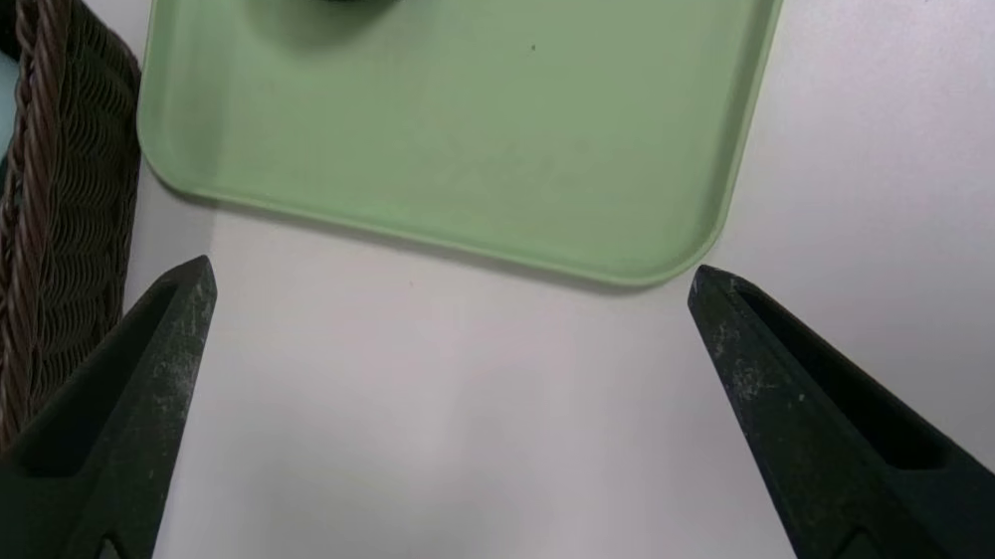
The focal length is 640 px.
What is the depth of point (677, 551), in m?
0.27
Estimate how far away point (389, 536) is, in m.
0.30
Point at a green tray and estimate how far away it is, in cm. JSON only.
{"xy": [498, 115], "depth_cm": 27.2}
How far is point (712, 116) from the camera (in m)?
0.25
